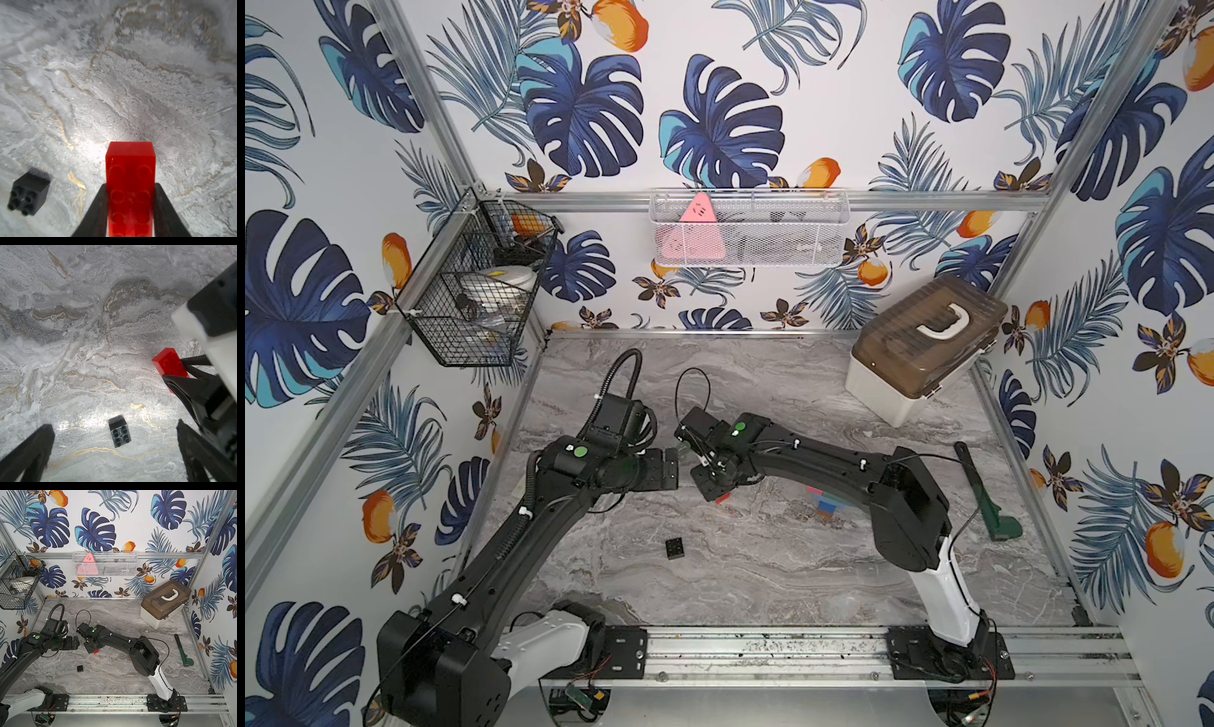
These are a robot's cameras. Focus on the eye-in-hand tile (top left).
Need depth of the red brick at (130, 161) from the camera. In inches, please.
3.2 inches
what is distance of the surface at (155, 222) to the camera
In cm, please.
8.4 centimeters
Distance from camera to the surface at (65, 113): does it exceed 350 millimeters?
no
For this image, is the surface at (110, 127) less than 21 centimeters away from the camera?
yes
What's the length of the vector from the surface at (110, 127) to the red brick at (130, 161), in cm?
7.6 centimeters
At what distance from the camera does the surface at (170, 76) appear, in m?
0.139 meters
